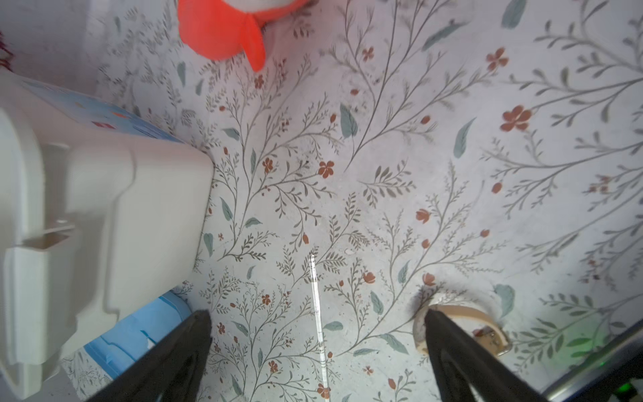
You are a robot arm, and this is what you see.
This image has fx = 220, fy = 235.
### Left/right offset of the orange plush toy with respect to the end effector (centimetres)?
left by 9.2 cm

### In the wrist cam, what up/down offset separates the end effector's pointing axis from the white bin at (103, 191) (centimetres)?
up by 0.5 cm

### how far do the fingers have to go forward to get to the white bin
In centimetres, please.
11.1 cm

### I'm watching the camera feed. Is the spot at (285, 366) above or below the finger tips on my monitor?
below

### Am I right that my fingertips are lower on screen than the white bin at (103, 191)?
yes

